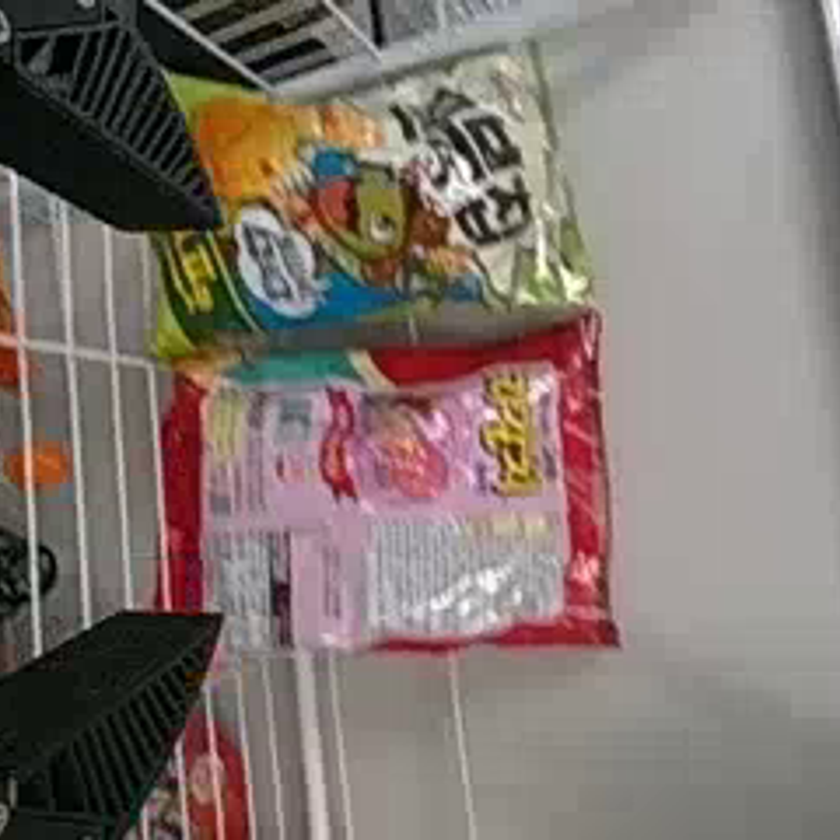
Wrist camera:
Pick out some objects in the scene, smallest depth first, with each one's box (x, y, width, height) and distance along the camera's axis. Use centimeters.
pink snack bag: [164, 318, 452, 333], 36.7 cm
green snack bag: [154, 49, 438, 308], 37.9 cm

